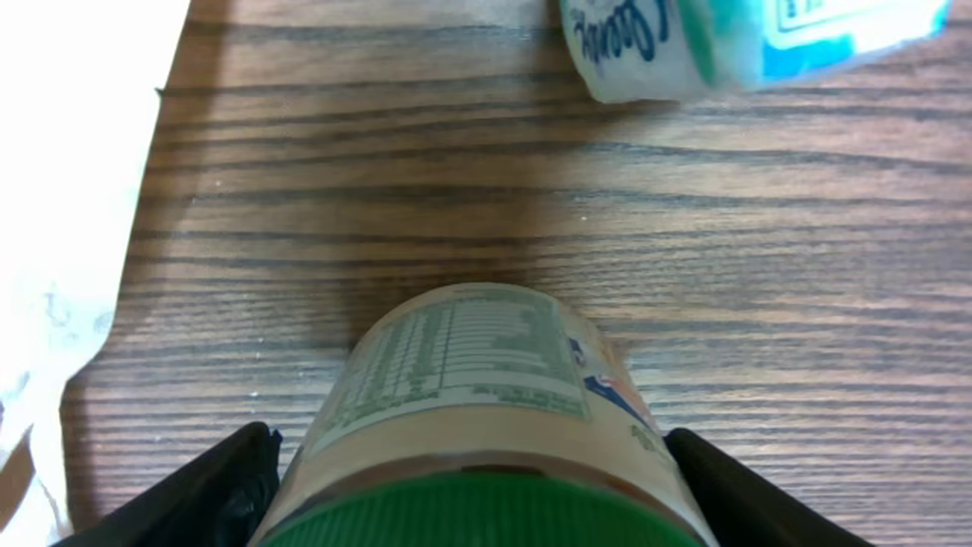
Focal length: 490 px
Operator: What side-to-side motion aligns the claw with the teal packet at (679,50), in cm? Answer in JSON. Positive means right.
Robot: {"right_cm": 2.2}
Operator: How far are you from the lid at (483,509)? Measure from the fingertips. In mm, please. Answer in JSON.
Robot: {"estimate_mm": 41}
